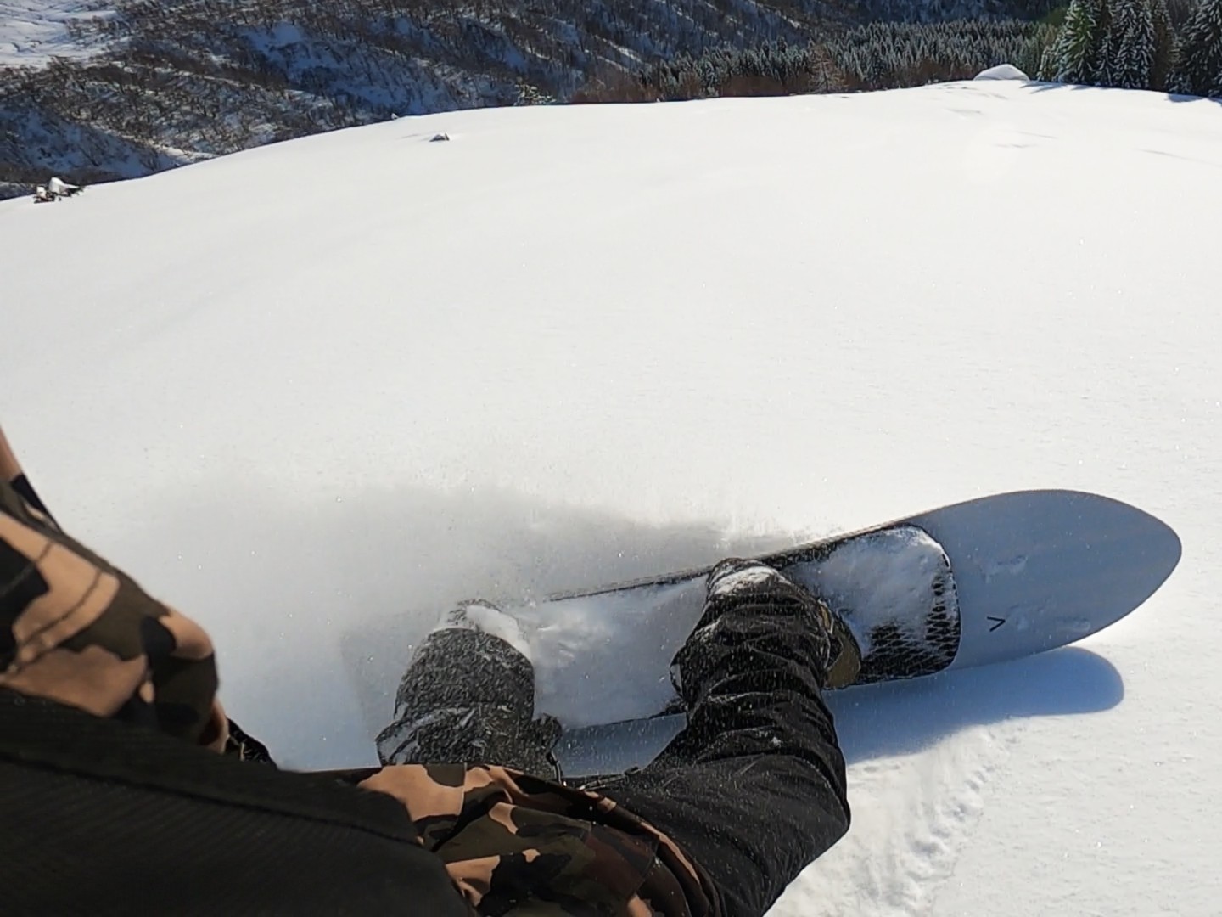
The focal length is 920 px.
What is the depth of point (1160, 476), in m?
1.444
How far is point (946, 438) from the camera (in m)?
1.574
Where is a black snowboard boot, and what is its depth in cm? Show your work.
Position in the image: (471, 698)
Endpoints: (468, 602), (472, 763)
Size in the image = √((472 − 468)² + (763 − 602)²) = 161 px
Physical size ≈ 21.0 cm
Depth = focal length × physical size ÷ size in the image = 920 × 21.0 ÷ 161 = 120.0 cm
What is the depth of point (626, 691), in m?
1.356
